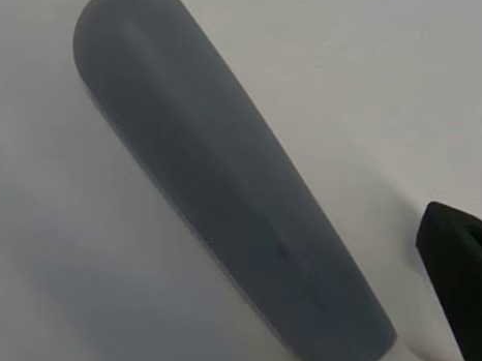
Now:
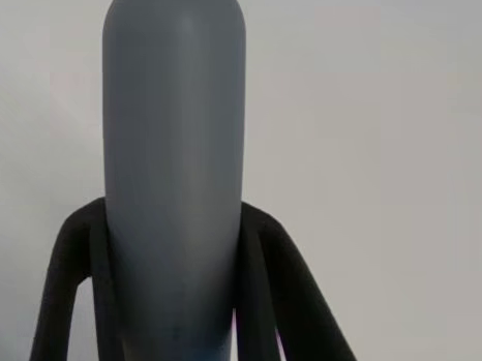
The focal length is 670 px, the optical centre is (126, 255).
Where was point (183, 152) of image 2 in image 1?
moved
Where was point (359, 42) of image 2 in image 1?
out of view
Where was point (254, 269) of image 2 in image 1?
on the gripper
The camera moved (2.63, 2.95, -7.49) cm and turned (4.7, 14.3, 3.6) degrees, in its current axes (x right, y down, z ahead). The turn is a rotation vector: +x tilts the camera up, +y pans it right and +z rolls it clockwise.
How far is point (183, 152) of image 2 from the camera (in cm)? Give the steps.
Same point in image 1: it moved, so can't triangulate
Depth by eye ≈ 10.4 cm
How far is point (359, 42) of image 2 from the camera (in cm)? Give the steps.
Same point in image 1: out of view, so can't triangulate
Depth by eye ≈ 24.2 cm
